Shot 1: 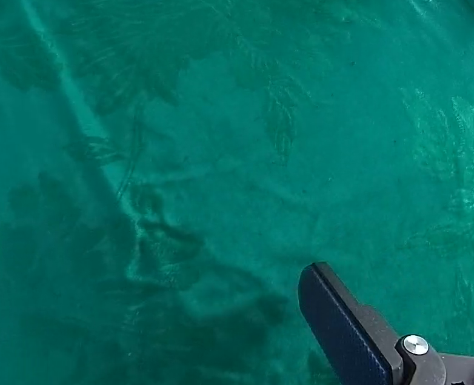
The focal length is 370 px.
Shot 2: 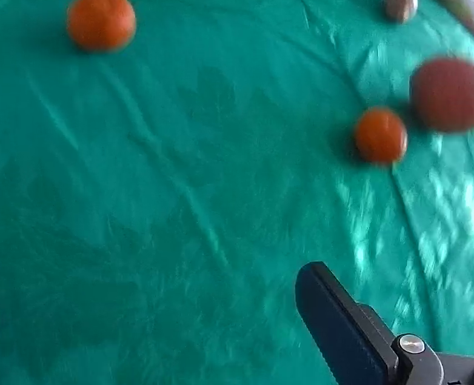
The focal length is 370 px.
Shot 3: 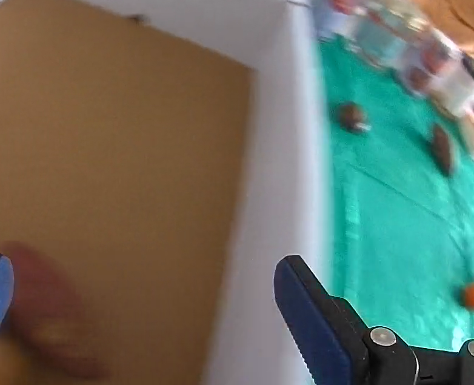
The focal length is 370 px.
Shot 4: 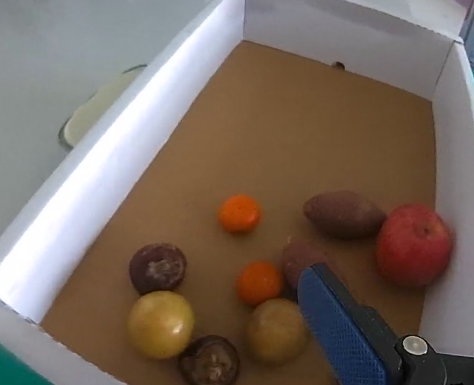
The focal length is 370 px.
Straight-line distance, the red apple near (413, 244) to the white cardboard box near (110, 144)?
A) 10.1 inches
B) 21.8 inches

A) 10.1 inches

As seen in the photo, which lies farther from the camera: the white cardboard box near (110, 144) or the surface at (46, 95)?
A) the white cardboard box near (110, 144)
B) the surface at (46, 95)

B) the surface at (46, 95)

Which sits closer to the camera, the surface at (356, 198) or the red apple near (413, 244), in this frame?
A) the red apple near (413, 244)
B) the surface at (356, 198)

A) the red apple near (413, 244)

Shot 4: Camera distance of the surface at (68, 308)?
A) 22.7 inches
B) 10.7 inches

B) 10.7 inches

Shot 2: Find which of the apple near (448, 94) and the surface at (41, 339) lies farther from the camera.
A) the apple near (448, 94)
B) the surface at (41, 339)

A) the apple near (448, 94)

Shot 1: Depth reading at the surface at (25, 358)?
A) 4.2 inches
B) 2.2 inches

A) 4.2 inches

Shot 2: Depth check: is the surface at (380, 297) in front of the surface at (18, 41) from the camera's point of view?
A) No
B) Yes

A) No

